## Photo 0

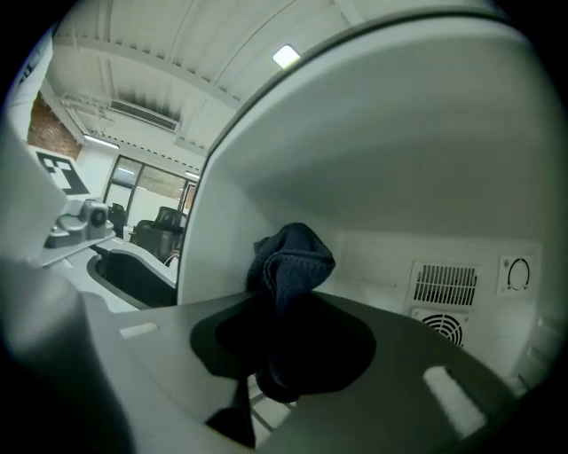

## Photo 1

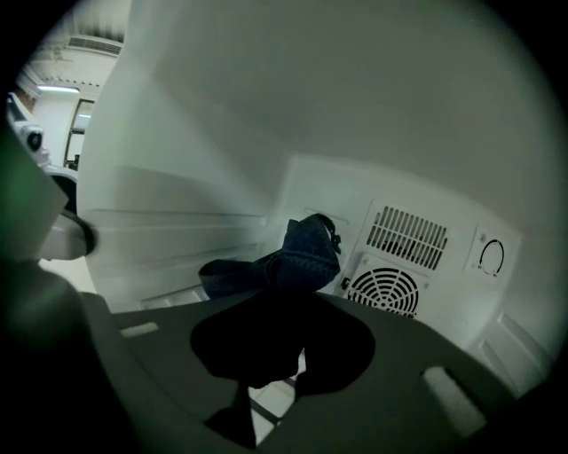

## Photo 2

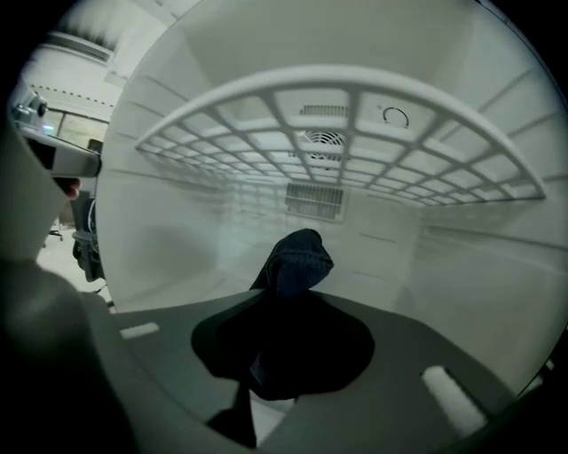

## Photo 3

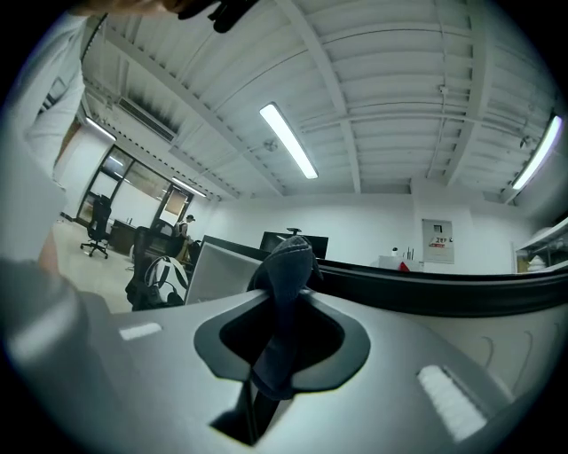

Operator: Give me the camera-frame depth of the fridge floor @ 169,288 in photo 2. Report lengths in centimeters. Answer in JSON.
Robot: {"value_cm": 15.7}
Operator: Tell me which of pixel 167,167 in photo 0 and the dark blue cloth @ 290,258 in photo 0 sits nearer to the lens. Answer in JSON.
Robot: {"value": "dark blue cloth @ 290,258 in photo 0"}
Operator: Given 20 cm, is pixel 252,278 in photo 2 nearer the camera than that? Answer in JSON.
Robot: {"value": false}
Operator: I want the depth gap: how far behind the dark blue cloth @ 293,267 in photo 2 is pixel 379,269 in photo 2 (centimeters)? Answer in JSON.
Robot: {"value_cm": 8.1}
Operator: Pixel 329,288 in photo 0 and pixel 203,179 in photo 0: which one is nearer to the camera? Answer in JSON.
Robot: {"value": "pixel 203,179 in photo 0"}
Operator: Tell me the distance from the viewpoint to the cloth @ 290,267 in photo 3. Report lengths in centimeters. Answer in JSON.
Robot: {"value_cm": 9.2}
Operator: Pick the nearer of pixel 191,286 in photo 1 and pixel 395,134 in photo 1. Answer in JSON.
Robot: {"value": "pixel 395,134 in photo 1"}
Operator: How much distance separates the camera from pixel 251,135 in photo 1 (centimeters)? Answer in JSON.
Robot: {"value_cm": 11.4}
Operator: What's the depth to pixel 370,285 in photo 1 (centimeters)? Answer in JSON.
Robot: {"value_cm": 12.3}
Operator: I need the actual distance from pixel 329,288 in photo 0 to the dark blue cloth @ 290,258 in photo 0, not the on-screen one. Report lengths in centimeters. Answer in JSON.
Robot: {"value_cm": 14.7}
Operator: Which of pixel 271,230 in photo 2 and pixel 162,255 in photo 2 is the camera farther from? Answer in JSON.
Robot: {"value": "pixel 271,230 in photo 2"}
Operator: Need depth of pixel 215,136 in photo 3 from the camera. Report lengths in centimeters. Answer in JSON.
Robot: {"value_cm": 201.2}
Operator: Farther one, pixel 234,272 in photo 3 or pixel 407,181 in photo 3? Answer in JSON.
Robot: {"value": "pixel 407,181 in photo 3"}
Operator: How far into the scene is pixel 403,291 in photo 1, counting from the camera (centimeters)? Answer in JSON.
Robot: {"value_cm": 10.4}
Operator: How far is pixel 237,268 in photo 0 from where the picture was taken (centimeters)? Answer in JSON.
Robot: {"value_cm": 9.8}
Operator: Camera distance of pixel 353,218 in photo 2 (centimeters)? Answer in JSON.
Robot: {"value_cm": 18.8}
